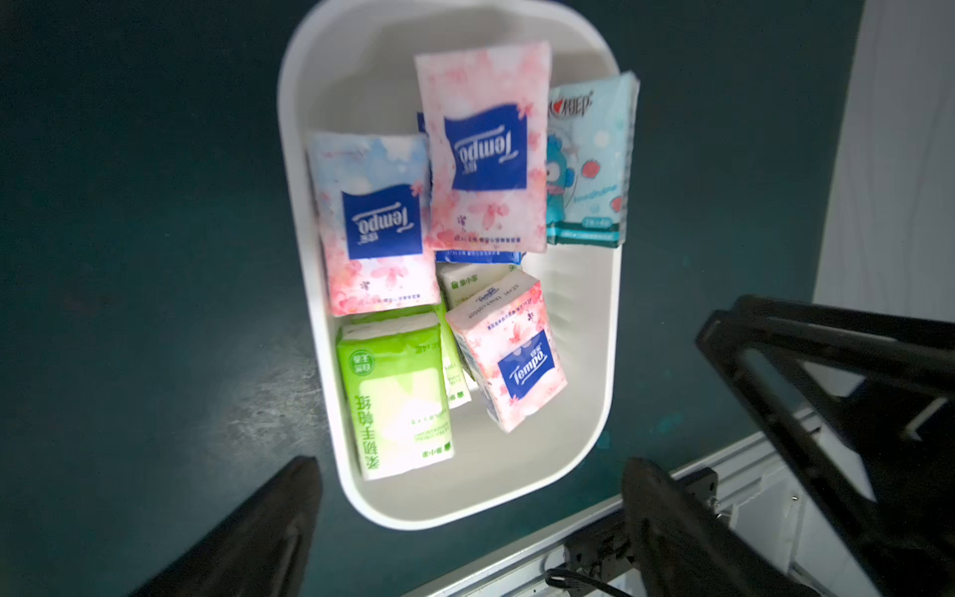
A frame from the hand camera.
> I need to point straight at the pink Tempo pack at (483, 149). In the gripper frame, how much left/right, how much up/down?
right by 0.4 cm, then up by 7.5 cm
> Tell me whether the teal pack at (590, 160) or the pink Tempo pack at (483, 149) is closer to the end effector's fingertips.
the pink Tempo pack
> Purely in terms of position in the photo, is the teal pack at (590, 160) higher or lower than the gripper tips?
higher
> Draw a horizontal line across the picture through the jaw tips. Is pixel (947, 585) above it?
no
